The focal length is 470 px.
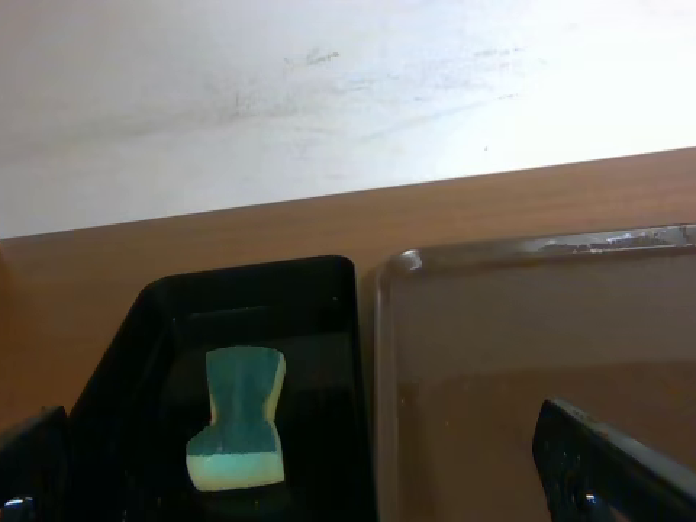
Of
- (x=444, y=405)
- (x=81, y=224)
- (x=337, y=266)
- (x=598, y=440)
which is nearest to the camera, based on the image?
(x=598, y=440)

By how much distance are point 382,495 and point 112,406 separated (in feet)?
0.63

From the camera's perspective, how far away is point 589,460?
3.19 inches

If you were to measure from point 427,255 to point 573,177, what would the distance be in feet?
0.76

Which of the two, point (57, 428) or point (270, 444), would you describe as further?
point (270, 444)

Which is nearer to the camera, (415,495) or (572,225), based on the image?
(415,495)

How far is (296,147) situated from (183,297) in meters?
0.26

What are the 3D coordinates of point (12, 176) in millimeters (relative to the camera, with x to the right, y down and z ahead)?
(-459, -116, 601)

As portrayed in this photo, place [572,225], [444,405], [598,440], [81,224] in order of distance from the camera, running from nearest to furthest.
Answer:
[598,440] → [444,405] → [572,225] → [81,224]

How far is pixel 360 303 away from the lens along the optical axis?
40.5 cm

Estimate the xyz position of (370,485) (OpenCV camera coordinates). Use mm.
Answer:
(12, 121, 256)

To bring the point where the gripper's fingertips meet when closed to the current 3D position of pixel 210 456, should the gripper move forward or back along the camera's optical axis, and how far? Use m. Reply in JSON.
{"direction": "forward", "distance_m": 0.162}

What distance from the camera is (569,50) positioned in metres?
0.54

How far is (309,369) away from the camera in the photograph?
1.130ft

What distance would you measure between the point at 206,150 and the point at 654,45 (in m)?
0.53

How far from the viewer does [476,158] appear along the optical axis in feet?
1.97

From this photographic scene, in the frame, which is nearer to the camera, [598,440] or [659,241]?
[598,440]

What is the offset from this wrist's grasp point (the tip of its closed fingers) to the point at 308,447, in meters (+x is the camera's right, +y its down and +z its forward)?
(-0.016, 0.080, 0.192)

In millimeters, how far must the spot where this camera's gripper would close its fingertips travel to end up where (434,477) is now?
194

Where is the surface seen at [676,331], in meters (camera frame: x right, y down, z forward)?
(0.220, 0.047, 0.334)

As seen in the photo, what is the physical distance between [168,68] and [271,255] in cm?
26.0

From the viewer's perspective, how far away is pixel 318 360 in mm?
351

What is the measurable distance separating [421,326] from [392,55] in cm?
32.9

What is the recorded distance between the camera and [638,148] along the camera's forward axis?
0.60 m

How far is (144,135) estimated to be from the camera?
0.58 m

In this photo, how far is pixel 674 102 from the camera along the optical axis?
22.50 inches

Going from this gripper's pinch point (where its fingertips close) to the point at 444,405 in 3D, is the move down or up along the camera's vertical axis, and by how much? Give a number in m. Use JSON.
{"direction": "down", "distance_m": 0.057}
